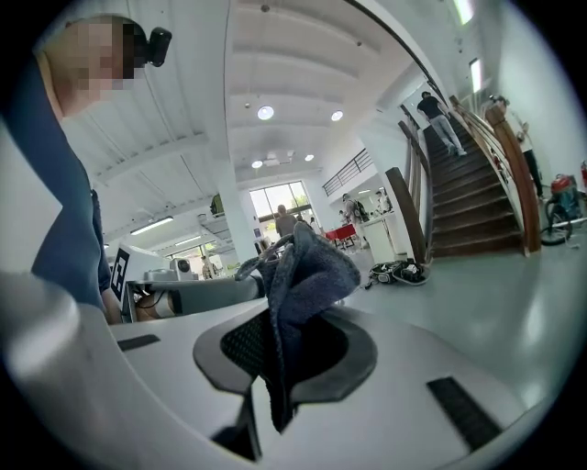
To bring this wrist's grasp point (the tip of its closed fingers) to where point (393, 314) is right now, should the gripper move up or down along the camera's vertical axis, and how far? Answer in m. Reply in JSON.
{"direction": "down", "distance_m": 0.645}

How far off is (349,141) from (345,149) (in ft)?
1.527

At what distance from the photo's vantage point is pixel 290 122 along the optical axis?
494.2 cm

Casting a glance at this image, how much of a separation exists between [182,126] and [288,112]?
4.871m

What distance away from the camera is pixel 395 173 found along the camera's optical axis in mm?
1443

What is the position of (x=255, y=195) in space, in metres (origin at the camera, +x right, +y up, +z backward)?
(-2.101, 2.062, -7.613)

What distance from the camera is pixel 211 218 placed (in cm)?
198.0

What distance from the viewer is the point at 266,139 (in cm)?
538.9

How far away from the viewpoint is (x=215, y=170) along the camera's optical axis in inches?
69.67

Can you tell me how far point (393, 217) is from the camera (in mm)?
2005

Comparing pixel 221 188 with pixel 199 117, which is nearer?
pixel 199 117

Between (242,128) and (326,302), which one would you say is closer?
(326,302)

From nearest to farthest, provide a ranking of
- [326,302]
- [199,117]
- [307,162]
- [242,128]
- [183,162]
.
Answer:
1. [326,302]
2. [199,117]
3. [183,162]
4. [242,128]
5. [307,162]

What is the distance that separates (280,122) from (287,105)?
0.792 metres

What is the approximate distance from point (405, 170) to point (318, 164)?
7.072m

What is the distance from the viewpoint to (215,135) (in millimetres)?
1351

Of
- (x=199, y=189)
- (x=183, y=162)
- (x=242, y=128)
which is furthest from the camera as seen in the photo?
(x=242, y=128)

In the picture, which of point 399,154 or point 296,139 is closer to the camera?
point 399,154

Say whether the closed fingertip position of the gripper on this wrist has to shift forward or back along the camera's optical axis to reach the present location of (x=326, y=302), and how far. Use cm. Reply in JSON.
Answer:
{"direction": "back", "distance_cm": 2.5}

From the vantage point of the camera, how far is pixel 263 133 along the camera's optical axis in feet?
16.494

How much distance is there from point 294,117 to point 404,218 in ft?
18.765

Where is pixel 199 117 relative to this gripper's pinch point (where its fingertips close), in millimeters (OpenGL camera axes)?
(-1091, 1394, -1069)

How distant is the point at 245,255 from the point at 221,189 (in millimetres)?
979

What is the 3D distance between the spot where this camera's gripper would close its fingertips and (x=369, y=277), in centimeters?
205.4

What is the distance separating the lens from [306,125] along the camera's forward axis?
5.301 meters

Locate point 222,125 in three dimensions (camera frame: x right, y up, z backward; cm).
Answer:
(-79.9, 121.3, -125.7)

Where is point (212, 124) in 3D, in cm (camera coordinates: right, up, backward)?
(-89.5, 119.6, -119.2)
